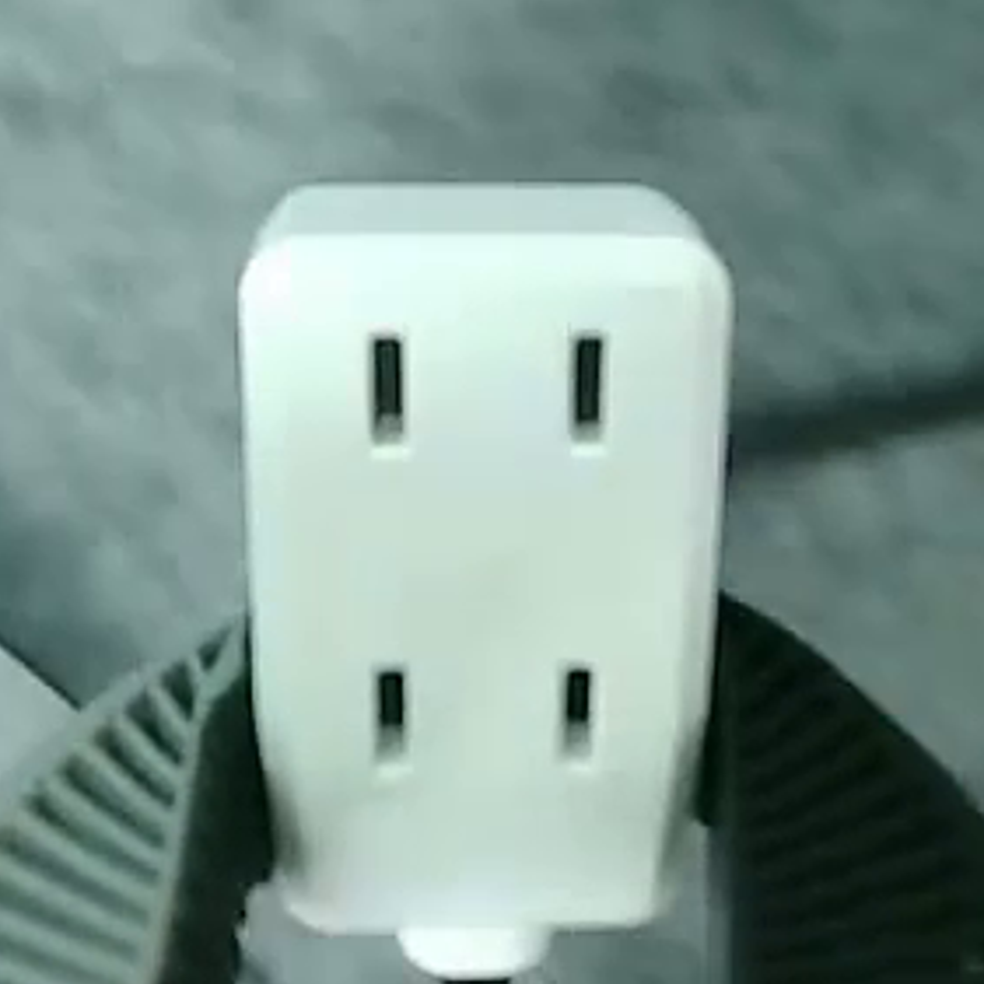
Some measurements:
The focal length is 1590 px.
**What's the minimum gripper opening that fits around the white outlet block? Use a full sentence.**
Edge to edge, the white outlet block spans 3.1cm.

**Say the depth of the white outlet block. Use a full sentence.**
The z-distance from the camera to the white outlet block is 10.4cm.

**Estimate the actual length of the white outlet block. Use a full sentence.**
Measured end to end, the white outlet block is approximately 5.8cm.

